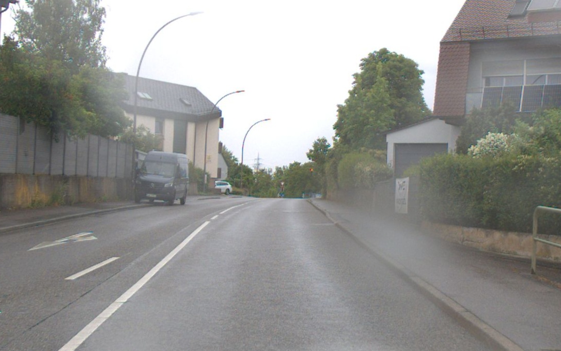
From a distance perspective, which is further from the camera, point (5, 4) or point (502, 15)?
point (502, 15)

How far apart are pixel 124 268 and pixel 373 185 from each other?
1984 cm

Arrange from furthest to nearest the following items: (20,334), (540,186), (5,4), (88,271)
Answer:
(5,4) > (540,186) > (88,271) > (20,334)

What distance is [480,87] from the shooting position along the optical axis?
37.1 meters

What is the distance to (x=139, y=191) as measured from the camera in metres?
42.0

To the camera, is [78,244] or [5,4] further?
[5,4]

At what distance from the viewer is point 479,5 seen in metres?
39.0

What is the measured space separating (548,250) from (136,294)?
766 centimetres

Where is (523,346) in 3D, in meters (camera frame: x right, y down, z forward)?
(2.09, 1.40, 7.14)

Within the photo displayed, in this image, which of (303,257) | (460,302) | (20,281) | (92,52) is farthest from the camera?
(92,52)

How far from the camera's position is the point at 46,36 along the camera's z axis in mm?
51608

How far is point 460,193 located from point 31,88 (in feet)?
52.7

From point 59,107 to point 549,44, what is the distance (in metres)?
19.9

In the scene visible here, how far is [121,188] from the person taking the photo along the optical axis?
4310 cm

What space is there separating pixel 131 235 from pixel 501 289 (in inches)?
468

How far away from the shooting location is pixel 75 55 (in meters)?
48.7

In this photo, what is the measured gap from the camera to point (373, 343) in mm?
7732

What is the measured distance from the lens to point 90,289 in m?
11.2

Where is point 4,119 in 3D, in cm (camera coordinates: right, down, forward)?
(-854, -165, 2605)

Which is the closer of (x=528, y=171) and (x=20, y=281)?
(x=20, y=281)

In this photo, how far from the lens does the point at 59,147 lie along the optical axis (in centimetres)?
3233

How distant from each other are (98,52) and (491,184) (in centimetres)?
3857

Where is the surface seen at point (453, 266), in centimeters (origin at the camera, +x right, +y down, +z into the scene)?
(281, 142, 1352)
